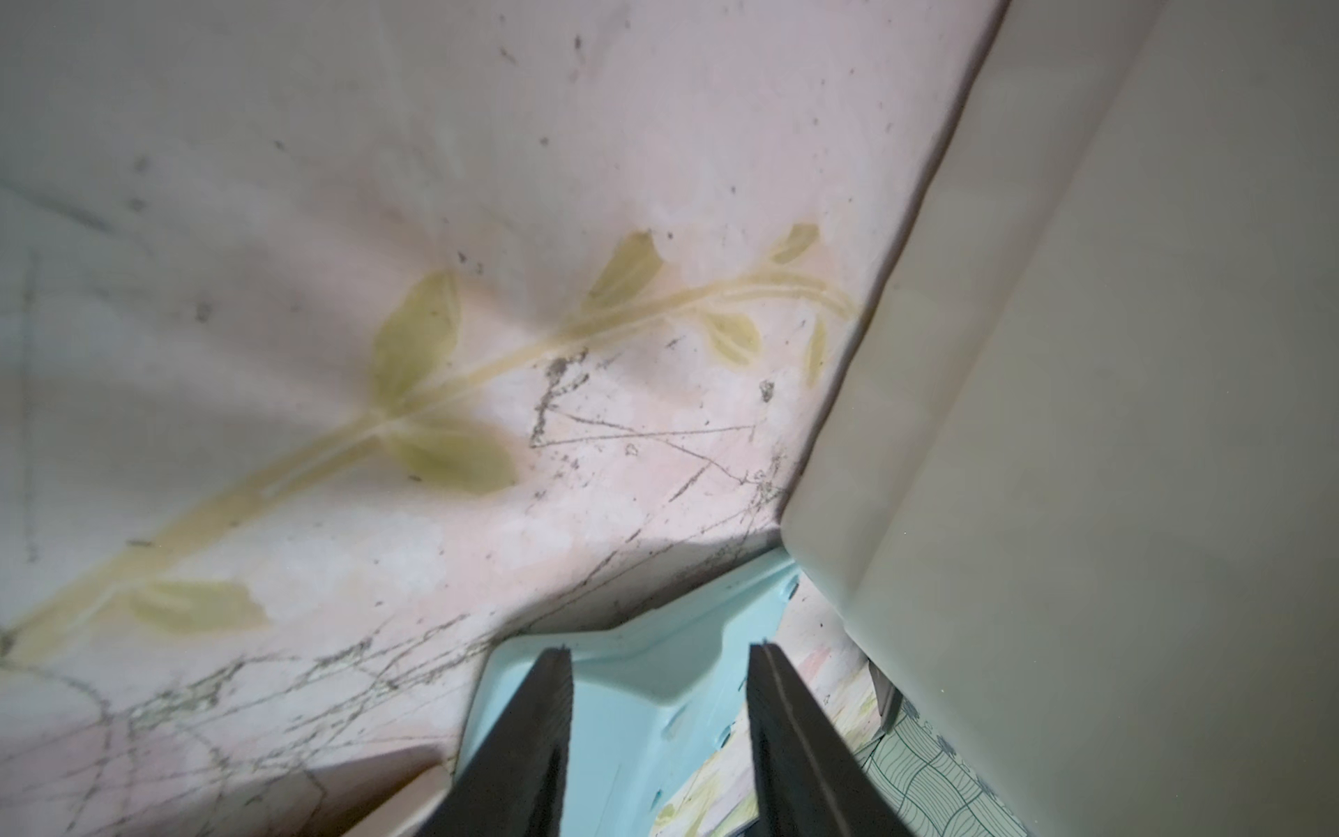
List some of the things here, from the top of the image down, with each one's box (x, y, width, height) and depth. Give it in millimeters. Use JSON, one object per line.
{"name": "beige plastic object", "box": [783, 0, 556, 837], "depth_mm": 117}
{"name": "light blue plastic tray", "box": [460, 549, 339, 288], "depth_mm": 133}

